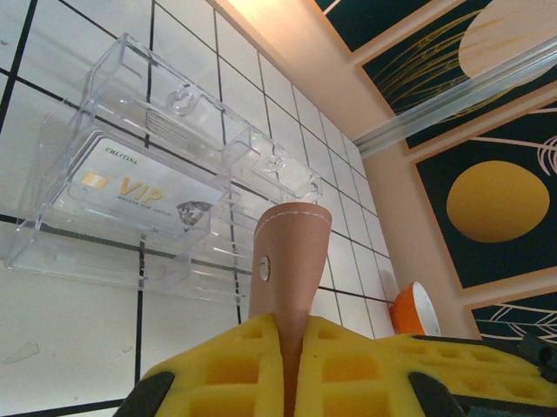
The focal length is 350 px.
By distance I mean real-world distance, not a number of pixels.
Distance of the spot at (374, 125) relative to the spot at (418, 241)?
About 30.8 centimeters.
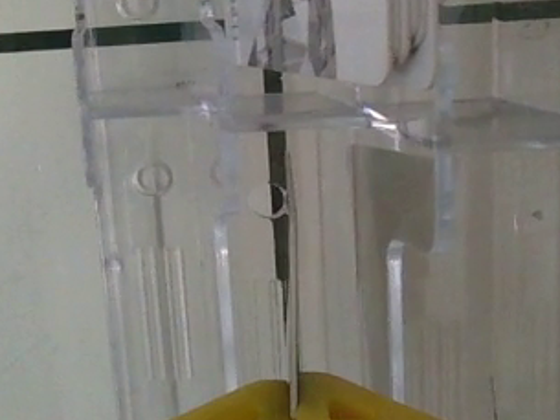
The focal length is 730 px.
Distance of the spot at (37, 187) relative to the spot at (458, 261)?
About 9.3 centimeters.
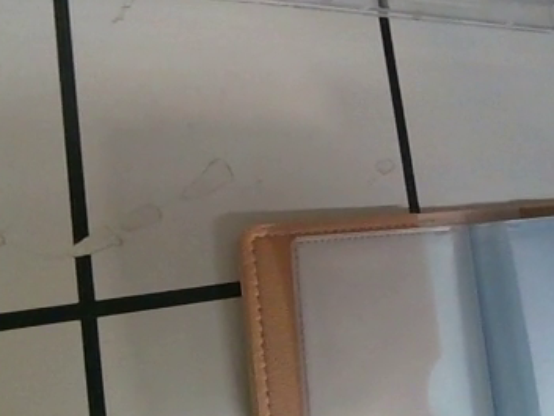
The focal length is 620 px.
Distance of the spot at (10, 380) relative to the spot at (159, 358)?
About 3.4 centimeters.
